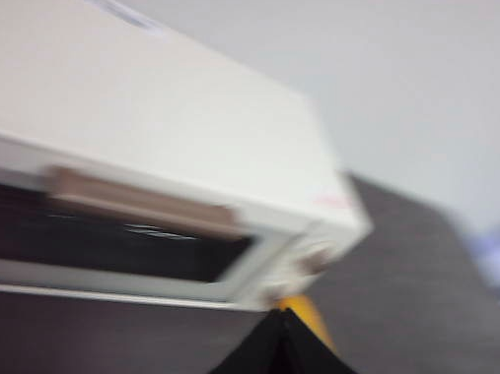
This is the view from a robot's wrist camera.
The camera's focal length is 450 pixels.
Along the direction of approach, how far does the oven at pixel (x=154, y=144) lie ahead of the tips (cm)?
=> 22.2 cm forward.
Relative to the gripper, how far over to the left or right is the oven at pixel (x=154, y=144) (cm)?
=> Roughly 9.2 cm left for the oven at pixel (x=154, y=144).
